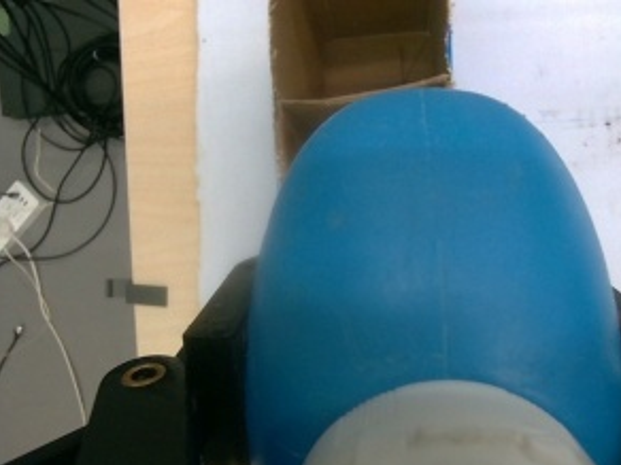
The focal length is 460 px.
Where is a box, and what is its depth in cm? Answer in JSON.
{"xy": [356, 47], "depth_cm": 40.6}
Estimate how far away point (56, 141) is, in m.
1.138
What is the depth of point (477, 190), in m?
0.074
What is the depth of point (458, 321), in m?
0.065
